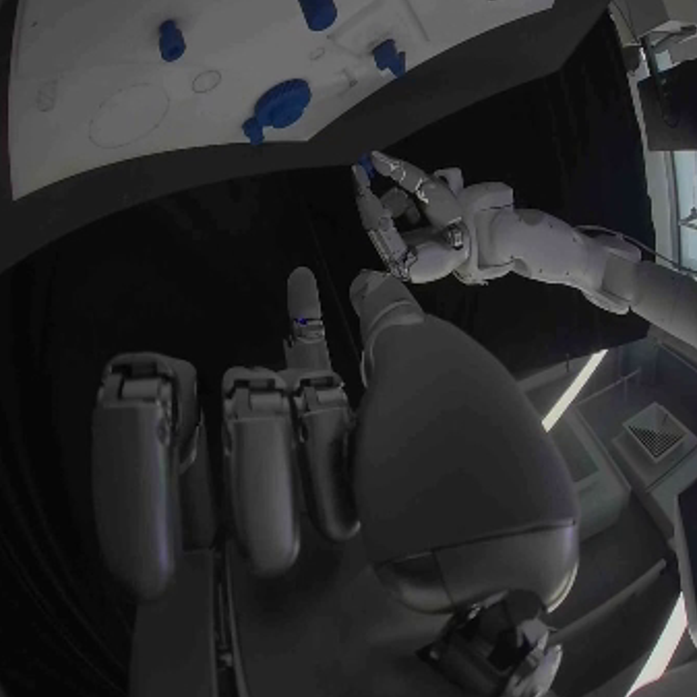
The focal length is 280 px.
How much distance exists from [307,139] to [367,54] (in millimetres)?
205

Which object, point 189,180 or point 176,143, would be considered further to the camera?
point 189,180

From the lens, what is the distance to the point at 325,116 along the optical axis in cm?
34.2

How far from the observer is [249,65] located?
6.65 inches

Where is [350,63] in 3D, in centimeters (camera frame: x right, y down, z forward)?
(-0.2, -23.8, 23.1)

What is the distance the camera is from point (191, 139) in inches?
8.73

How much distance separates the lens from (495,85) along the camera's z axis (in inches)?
17.88

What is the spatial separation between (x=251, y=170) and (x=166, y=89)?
27.3cm

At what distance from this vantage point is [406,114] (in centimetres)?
47.9

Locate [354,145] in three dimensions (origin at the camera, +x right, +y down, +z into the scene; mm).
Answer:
(10, -357, 550)

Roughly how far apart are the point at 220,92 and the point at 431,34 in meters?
0.216

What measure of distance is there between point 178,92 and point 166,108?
1.7cm

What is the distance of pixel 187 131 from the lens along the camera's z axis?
0.670 ft

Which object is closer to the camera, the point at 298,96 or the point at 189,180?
the point at 298,96

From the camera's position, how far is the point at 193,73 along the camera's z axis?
0.144m

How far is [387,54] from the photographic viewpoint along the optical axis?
0.675 feet

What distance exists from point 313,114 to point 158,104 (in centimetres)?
22.1

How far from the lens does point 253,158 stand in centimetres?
36.0

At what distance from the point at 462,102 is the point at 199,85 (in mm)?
601

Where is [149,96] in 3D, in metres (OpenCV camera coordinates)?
(-0.142, -0.139, 0.135)
